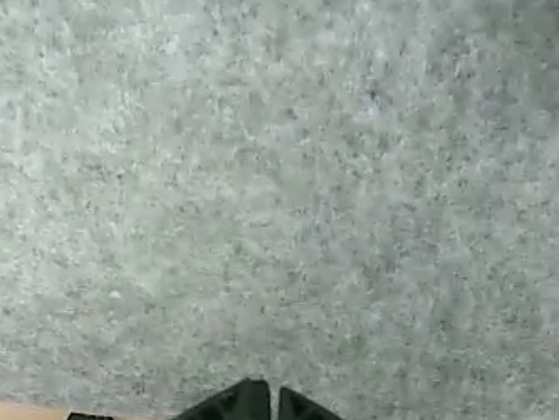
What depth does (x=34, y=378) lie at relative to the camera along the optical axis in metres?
0.224

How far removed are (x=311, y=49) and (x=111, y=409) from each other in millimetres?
121

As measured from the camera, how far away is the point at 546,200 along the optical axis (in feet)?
0.605

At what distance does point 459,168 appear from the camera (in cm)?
18.4

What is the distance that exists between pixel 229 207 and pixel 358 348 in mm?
53

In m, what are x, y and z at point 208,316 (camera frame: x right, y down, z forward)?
(-0.019, 0.029, 0.207)

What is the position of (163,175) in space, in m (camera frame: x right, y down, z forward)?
(-0.029, -0.008, 0.193)

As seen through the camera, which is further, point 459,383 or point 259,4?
point 459,383

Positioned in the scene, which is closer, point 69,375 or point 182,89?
point 182,89

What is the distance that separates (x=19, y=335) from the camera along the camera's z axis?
8.61 inches

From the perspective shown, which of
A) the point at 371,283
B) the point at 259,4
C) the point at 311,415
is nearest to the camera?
the point at 311,415

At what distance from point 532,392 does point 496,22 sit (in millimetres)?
102

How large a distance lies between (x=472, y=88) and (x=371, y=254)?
48 millimetres

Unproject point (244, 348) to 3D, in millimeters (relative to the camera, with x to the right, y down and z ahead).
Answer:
(-10, 39, 209)

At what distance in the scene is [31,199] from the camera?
0.201 meters

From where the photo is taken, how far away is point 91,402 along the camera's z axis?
0.736ft

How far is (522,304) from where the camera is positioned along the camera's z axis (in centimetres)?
19.6

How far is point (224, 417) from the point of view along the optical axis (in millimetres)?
122

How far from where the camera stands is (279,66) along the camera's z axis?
0.586ft

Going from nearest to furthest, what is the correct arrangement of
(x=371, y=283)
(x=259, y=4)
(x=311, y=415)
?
(x=311, y=415)
(x=259, y=4)
(x=371, y=283)

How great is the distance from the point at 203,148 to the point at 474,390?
100mm

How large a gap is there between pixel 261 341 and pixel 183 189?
0.048m

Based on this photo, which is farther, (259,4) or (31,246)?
(31,246)
